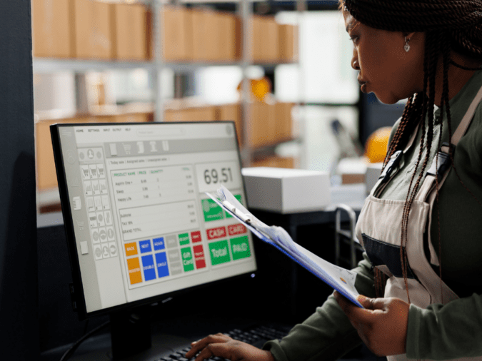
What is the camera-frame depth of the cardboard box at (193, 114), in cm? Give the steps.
Edges: (164, 114), (215, 113)
True size parallel to the image plane ~ 33.0 cm
Size in the image = sqrt((215 - 164)**2 + (114 - 113)**2) = 51 px
Focal length ~ 600 px
Distance from the camera = focal length * true size / size in the image = 600 * 33.0 / 51 = 388.2 cm
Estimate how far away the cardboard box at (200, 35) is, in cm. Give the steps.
Edges: (201, 9), (201, 61)
True size parallel to the image plane ~ 35.0 cm
Size in the image = 61 - 9 = 52 px
Distance from the camera = focal length * true size / size in the image = 600 * 35.0 / 52 = 403.8 cm
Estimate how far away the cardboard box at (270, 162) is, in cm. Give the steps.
Edges: (252, 162), (294, 164)
True size parallel to the image plane ~ 34.1 cm
Size in the image = sqrt((294 - 252)**2 + (164 - 162)**2) = 42 px
Distance from the camera = focal length * true size / size in the image = 600 * 34.1 / 42 = 487.1 cm
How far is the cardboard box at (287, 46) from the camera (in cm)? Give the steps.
Edges: (288, 24), (288, 62)
True size parallel to the image plane ~ 32.7 cm
Size in the image = 62 - 24 = 38 px
Distance from the camera = focal length * true size / size in the image = 600 * 32.7 / 38 = 516.3 cm
